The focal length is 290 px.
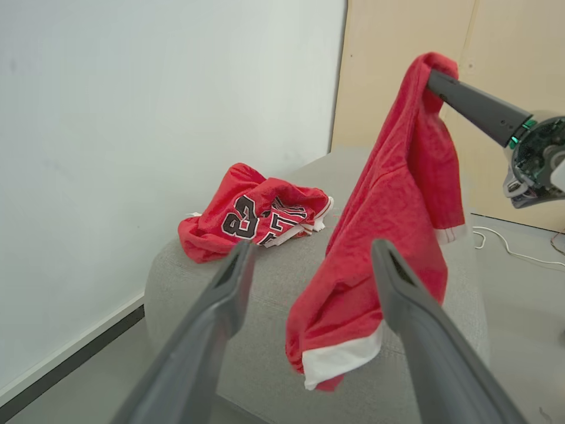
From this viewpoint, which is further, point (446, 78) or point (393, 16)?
point (393, 16)

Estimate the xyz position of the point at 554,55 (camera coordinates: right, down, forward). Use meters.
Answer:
(1.046, -0.611, 0.999)

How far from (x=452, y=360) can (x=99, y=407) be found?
0.744m

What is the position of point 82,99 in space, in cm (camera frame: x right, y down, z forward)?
(-36.2, -20.4, 54.7)

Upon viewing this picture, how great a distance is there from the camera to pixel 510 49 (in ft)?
3.472

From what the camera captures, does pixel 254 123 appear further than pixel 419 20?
No

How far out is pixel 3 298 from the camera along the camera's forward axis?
502mm

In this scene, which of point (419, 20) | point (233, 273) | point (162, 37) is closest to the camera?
point (233, 273)

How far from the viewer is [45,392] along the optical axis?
0.586 metres

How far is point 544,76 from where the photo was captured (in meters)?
1.034

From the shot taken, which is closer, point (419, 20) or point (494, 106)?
point (494, 106)

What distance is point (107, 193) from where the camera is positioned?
0.630 meters

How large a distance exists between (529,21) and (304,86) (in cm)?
90.3

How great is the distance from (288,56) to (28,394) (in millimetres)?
1210

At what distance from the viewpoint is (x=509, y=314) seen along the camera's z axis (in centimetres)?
81.9

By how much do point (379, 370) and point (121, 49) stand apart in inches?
28.15

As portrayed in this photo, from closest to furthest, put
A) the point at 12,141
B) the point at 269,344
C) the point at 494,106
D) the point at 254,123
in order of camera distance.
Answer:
the point at 494,106 → the point at 269,344 → the point at 12,141 → the point at 254,123

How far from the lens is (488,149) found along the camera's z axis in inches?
48.34

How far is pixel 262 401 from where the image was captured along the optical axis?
1.434 feet

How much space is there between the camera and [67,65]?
20.22 inches

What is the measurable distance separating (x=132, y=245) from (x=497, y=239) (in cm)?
147.3

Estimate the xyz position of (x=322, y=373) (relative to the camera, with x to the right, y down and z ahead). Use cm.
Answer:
(3.2, 13.1, 22.3)

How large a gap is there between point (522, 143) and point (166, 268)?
0.489 metres
